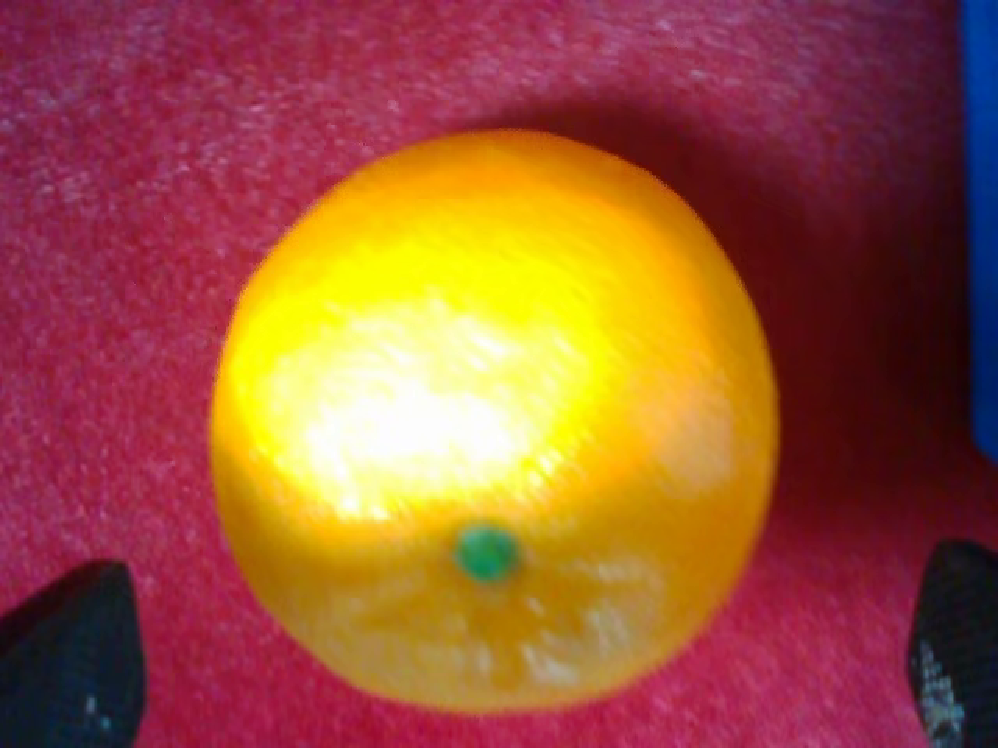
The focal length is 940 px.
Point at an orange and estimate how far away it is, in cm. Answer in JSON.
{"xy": [493, 409], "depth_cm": 9.8}
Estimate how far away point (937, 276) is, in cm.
16.5
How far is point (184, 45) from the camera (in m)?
0.150
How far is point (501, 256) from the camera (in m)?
0.102
